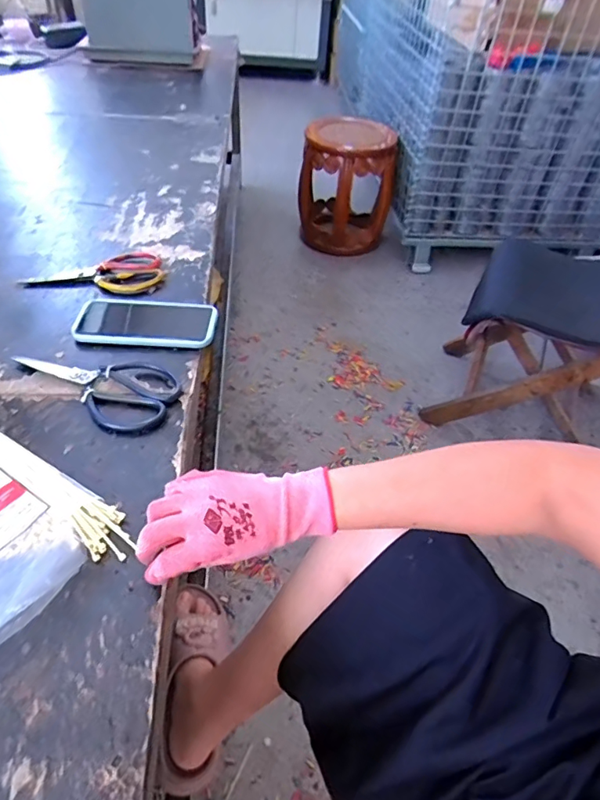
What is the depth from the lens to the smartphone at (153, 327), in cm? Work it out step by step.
Opposite edges: (75, 320), (216, 327)
Physical size parallel to the image plane ~ 18.1 cm
Apparent size = sqrt((216 - 75)**2 + (327 - 320)**2) = 141 px
Focal length ~ 500 px
Distance = focal length * physical size / apparent size = 500 * 18.1 / 141 = 64.2 cm
